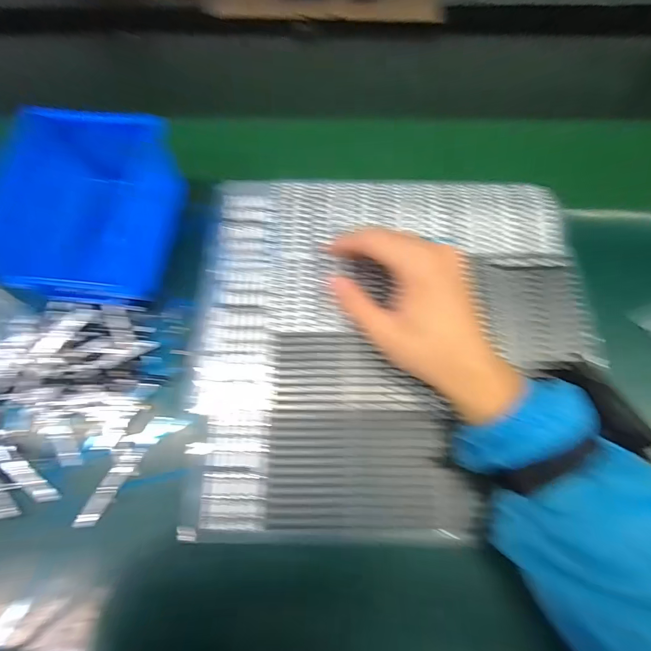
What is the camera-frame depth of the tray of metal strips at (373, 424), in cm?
28.6
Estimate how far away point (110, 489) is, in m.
0.248
